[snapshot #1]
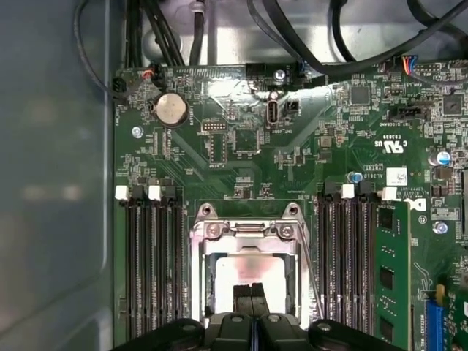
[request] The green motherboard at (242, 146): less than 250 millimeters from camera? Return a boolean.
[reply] True
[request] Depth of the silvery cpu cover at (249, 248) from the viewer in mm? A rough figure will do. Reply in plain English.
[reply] The silvery cpu cover at (249, 248) has a depth from the camera of 181 millimeters.
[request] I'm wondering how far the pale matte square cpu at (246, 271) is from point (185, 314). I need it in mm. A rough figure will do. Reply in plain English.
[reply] distance from point (185, 314) to the pale matte square cpu at (246, 271) is roughly 50 millimeters
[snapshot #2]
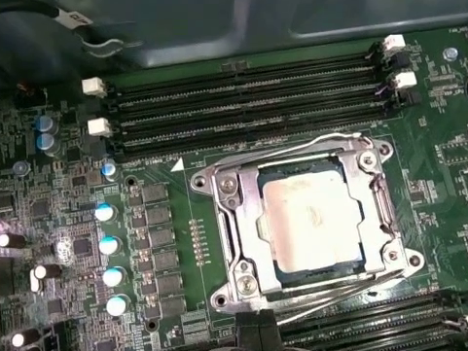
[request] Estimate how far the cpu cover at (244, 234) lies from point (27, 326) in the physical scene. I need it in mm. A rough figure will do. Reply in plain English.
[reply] From point (27, 326) to the cpu cover at (244, 234) it is 103 millimeters.
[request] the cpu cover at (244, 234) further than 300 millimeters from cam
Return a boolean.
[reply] False
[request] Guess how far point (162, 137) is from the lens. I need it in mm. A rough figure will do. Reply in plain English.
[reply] Measured from the camera, point (162, 137) is 189 millimeters away.
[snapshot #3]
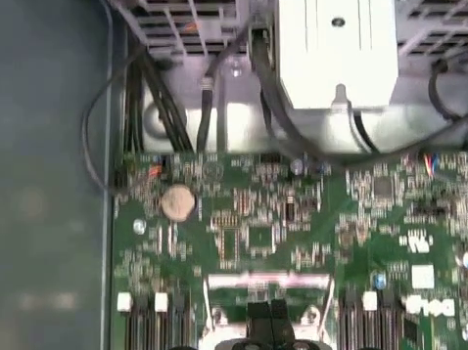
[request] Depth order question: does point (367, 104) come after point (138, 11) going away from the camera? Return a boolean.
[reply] False
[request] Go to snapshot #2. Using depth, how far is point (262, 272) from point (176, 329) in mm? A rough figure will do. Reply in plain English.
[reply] Point (176, 329) lies at a distance from point (262, 272) of about 46 millimeters.
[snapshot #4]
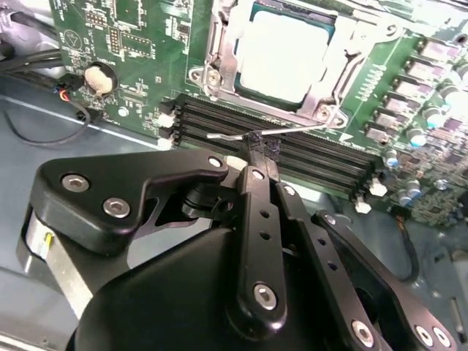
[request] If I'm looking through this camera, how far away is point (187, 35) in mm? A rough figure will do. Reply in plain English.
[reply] Looking through the camera, point (187, 35) is about 167 millimeters away.
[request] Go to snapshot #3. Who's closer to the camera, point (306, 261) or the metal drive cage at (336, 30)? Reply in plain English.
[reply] Between point (306, 261) and the metal drive cage at (336, 30), the one that comes first in depth is the metal drive cage at (336, 30).
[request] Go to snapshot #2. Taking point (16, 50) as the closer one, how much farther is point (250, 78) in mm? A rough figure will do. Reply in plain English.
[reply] The depth gap between point (16, 50) and the farther point (250, 78) is 34 millimeters.
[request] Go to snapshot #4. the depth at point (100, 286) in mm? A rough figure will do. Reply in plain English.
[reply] The range from the camera to point (100, 286) is 64 millimeters.
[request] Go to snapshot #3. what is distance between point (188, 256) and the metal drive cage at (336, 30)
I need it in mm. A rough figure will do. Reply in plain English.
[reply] The straight-line distance between point (188, 256) and the metal drive cage at (336, 30) is 150 millimeters.
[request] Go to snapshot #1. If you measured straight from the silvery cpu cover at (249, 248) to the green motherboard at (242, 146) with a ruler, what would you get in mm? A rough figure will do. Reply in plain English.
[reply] From the silvery cpu cover at (249, 248) to the green motherboard at (242, 146) it is 65 millimeters.
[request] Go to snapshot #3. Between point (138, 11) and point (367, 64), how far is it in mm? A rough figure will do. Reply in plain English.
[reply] Measured point to point, point (367, 64) and point (138, 11) are 111 millimeters apart.
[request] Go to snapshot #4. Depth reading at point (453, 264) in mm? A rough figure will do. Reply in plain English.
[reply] The scene depth at point (453, 264) is 173 millimeters.
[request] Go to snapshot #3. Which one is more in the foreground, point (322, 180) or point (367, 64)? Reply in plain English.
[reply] In the depth comparison of point (322, 180) and point (367, 64), the closer one is point (367, 64).
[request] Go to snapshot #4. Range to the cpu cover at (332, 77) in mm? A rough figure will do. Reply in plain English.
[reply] The cpu cover at (332, 77) appears at a camera distance of 157 millimeters.
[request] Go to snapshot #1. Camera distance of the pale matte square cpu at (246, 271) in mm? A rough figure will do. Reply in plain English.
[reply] In camera coordinates, the pale matte square cpu at (246, 271) has a depth of 180 millimeters.
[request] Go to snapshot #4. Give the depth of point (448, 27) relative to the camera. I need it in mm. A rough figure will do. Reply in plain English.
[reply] The distance between the lens and point (448, 27) is 134 millimeters.
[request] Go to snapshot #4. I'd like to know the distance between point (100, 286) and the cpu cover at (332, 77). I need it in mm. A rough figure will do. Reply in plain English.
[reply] Point (100, 286) and the cpu cover at (332, 77) are 148 millimeters apart.
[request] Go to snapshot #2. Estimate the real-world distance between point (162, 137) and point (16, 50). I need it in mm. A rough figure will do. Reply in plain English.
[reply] The segment joining point (162, 137) and point (16, 50) has a length of 72 millimeters.
